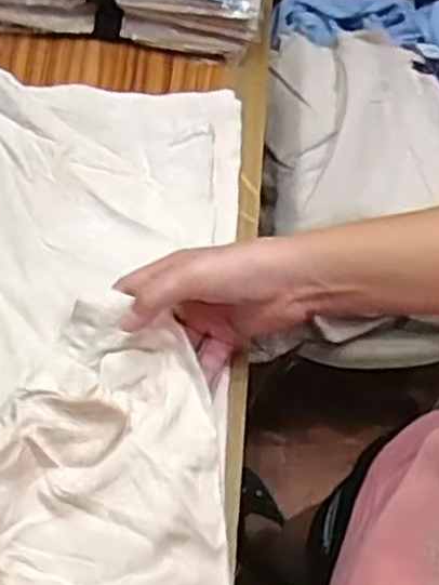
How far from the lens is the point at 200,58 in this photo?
0.667 meters

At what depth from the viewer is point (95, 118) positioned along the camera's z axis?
616 mm

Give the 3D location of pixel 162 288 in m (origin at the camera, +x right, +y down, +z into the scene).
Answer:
(-0.034, -0.001, 0.458)

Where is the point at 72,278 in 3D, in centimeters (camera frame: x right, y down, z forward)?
(-10.1, -0.8, 53.9)

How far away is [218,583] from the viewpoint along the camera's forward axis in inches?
17.47

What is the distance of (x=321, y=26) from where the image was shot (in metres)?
1.087

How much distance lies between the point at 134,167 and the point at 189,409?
0.707ft

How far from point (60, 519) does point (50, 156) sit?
26.8 centimetres

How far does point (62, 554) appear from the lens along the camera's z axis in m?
0.437

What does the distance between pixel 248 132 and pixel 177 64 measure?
0.268 ft

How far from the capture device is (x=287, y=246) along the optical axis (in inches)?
18.20

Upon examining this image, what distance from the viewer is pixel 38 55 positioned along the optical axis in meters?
0.664

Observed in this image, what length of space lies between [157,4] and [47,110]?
119 mm

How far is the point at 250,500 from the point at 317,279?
3.060ft

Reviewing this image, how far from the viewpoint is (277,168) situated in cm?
94.1

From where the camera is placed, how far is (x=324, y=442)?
1.445 meters

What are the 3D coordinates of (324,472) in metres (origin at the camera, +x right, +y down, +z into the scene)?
(0.191, 0.332, 1.444)
